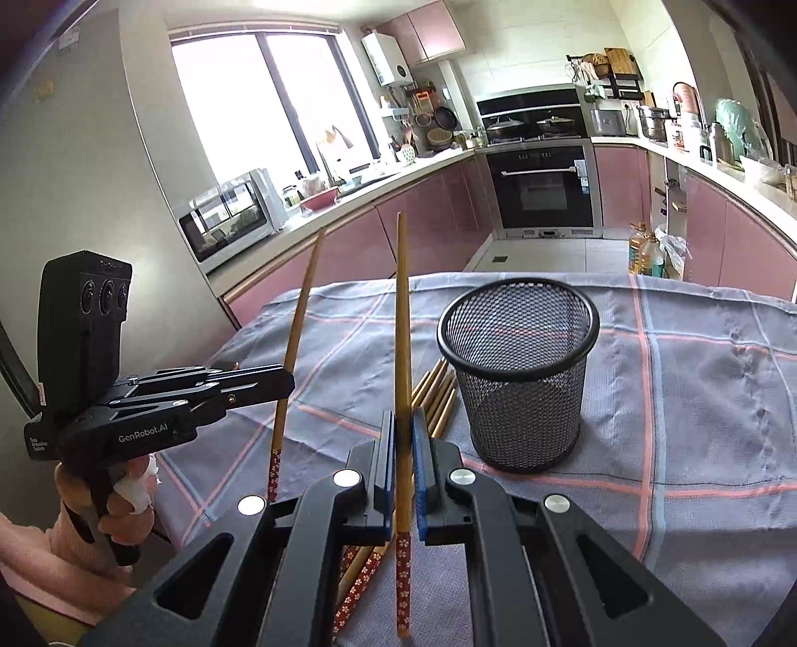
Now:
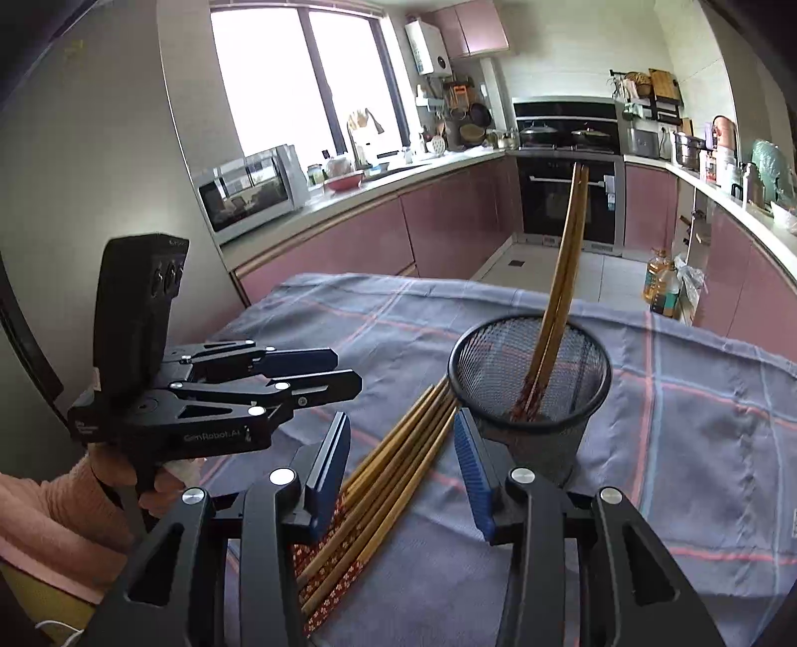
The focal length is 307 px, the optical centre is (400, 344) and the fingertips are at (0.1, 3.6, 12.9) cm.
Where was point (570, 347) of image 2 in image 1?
[555, 302]
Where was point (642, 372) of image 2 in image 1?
[634, 329]
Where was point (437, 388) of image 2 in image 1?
[433, 373]
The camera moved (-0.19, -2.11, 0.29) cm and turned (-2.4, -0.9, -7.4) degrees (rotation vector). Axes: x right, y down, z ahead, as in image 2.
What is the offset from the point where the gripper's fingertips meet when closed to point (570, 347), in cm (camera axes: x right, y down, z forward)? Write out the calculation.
Match in image 1: (555, 302)
Lens distortion: noticeable, but triangulation still works here
Without the rotation = (555, 302) rotated by (2.4, 0.9, 7.4) degrees = (567, 309)
Shift in y = 309 - 347 = -38 px
Pixels from centre = 309 - 344 = -35 px
Depth = (focal length * move down - pixels from centre * move ahead) / shift = (307 * (-2.11) - (-35) * 0.29) / (-38) = (-647.77 - (-10.15)) / (-38) = -637.62 / (-38) = 16.8 cm
Right of the camera ~ 10.4 cm
Down from the camera ~ 0.2 cm
Offset = (right, down, depth) - fingertips = (10.4, 0.2, 16.8) - (0.1, 3.6, 12.9) = (10.3, -3.4, 3.9) cm
If I closed now, would that point be between the fingertips? no
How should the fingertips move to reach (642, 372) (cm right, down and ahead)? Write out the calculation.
Match in image 1: (634, 329)
Lens distortion: too large to triangulate
Estimated depth ~ 22.1 cm
Right of the camera ~ 22.7 cm
Down from the camera ~ 2.6 cm
Offset = (right, down, depth) - fingertips = (22.7, 2.6, 22.1) - (0.1, 3.6, 12.9) = (22.6, -1.0, 9.2) cm
If I closed now, would that point be between the fingertips? no
